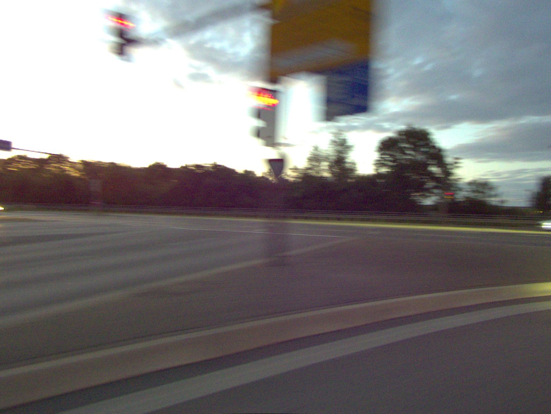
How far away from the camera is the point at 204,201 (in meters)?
50.7

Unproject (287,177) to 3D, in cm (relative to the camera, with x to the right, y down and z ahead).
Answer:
(23, -57, 691)

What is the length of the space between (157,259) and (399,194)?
123 feet

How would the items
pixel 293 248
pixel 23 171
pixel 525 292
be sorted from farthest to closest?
pixel 23 171 > pixel 293 248 > pixel 525 292

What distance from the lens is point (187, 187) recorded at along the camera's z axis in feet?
171

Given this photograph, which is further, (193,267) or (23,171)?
(23,171)

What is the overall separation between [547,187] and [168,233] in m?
46.8

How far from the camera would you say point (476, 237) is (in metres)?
17.4

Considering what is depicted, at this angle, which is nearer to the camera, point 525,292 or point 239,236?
point 525,292

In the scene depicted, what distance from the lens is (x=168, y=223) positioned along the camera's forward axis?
24457mm

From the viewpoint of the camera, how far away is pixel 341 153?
167 ft

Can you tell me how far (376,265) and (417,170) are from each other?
116ft

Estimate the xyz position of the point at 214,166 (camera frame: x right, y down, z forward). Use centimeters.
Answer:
(-1006, -636, 5588)

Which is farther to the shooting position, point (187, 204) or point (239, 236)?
point (187, 204)

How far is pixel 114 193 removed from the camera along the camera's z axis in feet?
194

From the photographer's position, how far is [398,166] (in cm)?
4171

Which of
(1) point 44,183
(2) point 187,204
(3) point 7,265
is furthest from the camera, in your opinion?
(1) point 44,183

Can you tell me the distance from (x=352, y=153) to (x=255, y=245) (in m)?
39.2

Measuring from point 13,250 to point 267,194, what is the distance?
37.9 m

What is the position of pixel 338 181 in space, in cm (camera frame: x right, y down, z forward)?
(851, -326, 4637)

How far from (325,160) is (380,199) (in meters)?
9.12

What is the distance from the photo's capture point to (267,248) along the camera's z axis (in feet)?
37.7

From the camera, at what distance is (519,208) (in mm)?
45804
